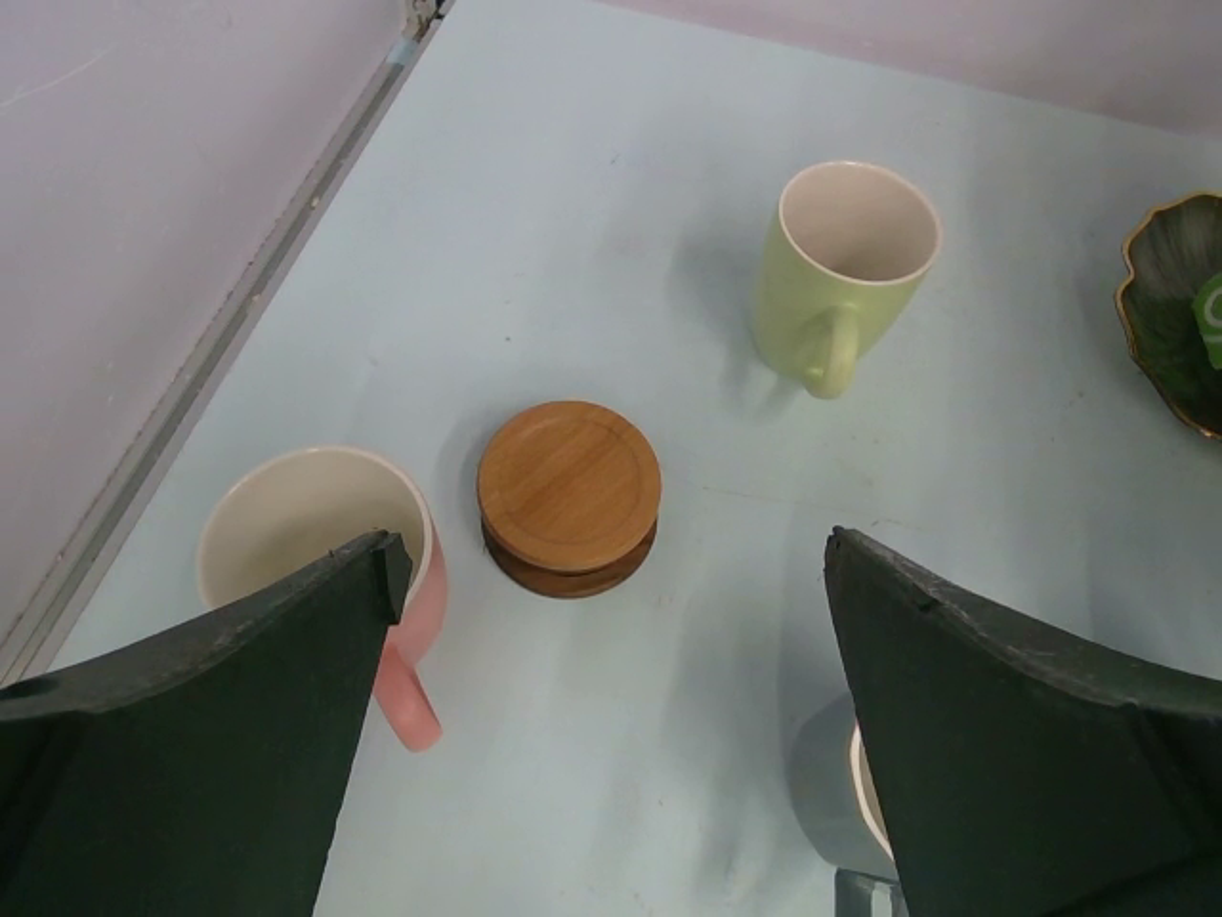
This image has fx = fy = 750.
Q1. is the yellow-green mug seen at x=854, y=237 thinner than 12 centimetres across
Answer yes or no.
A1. Yes.

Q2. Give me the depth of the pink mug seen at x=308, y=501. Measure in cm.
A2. Somewhere near 29.8 centimetres.

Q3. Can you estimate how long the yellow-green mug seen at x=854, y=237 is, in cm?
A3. 11.5 centimetres or so.

